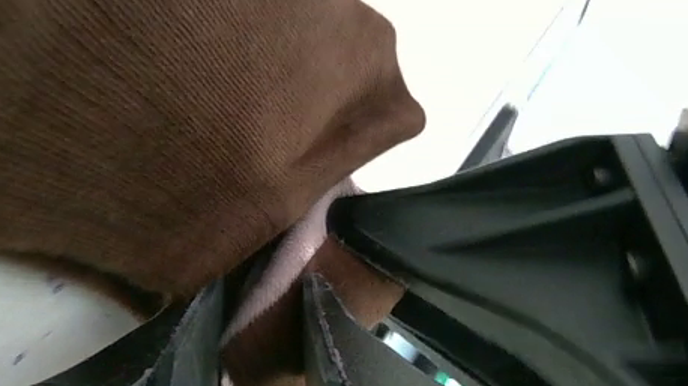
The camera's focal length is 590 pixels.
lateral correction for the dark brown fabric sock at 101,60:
left
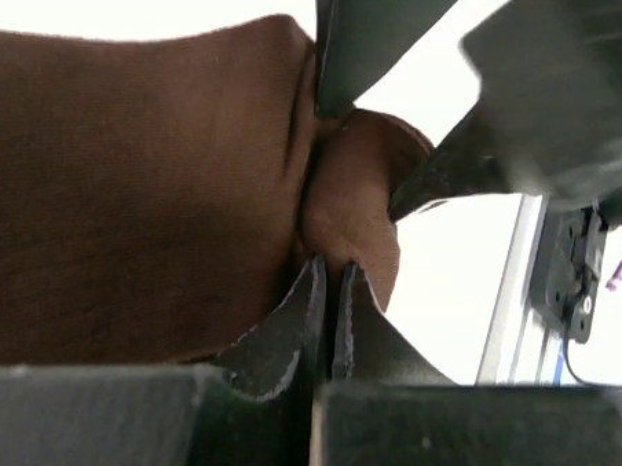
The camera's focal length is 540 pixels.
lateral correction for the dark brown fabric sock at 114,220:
left
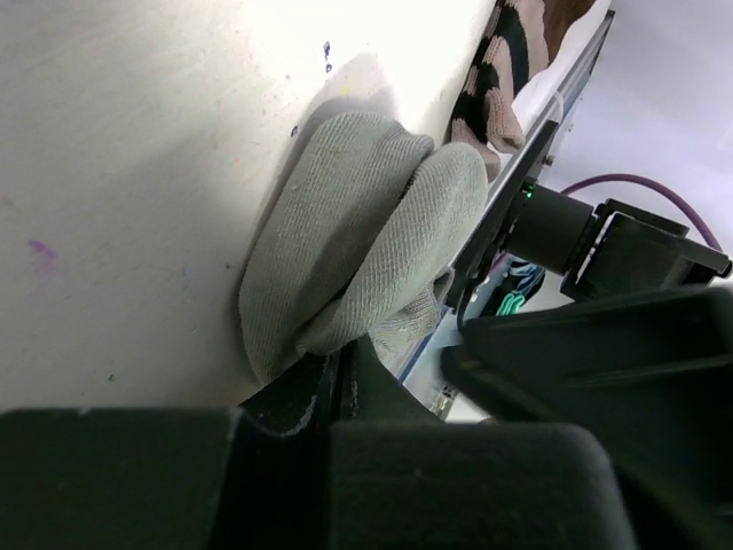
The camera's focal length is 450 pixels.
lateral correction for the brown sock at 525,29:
right
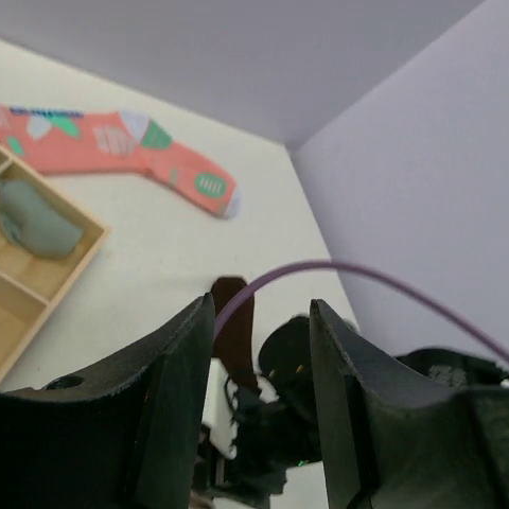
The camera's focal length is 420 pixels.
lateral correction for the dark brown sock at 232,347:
left
